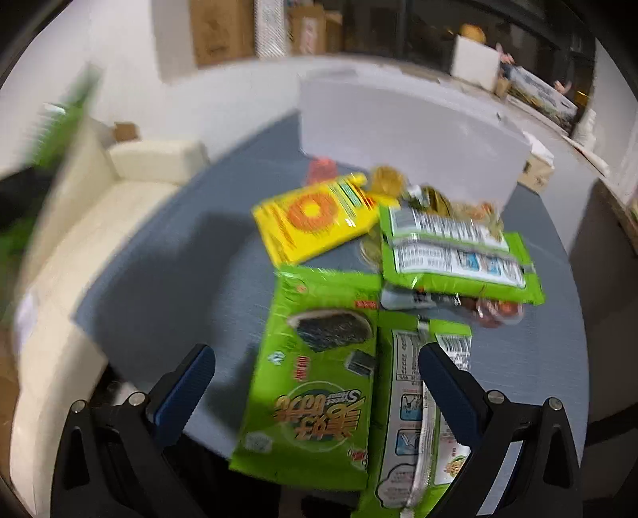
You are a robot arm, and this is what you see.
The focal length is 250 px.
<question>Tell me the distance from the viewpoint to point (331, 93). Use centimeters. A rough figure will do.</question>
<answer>About 23 centimeters.</answer>
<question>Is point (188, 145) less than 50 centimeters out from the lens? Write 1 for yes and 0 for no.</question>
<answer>0</answer>
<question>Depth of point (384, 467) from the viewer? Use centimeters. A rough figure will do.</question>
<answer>About 10 centimeters.</answer>
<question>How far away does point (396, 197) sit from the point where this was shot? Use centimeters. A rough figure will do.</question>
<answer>About 24 centimeters.</answer>
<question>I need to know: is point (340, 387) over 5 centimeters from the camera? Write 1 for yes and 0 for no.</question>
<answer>1</answer>
